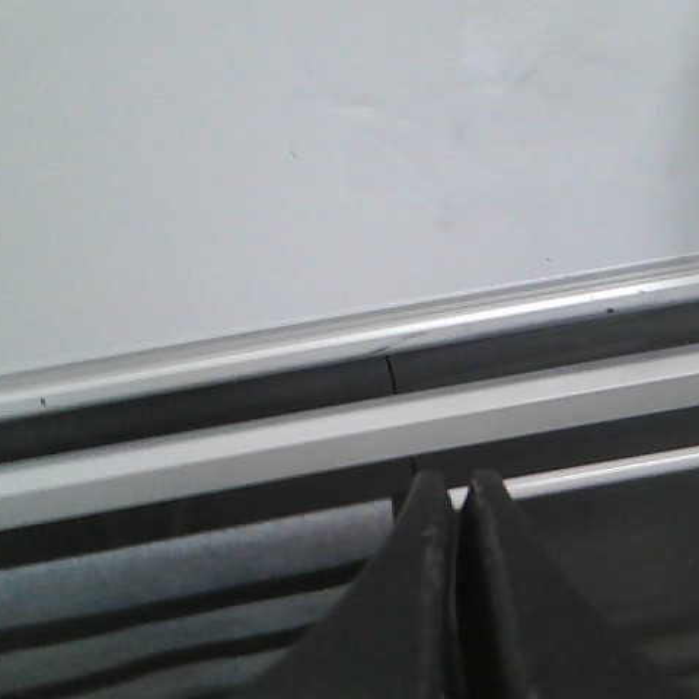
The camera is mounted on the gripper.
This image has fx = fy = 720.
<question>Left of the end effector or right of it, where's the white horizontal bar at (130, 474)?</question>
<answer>Hmm, left.</answer>
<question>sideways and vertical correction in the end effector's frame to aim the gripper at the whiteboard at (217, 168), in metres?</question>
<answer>It's 0.077 metres left and 0.035 metres up in the gripper's frame.</answer>
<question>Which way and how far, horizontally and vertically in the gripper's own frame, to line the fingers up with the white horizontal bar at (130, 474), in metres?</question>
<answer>Go 0.133 metres left and 0.093 metres down.</answer>
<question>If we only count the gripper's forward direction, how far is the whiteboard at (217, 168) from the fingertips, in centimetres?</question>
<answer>About 14.7 centimetres along the axis.</answer>
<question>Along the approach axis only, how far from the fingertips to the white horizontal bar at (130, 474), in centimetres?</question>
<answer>16.4 centimetres.</answer>
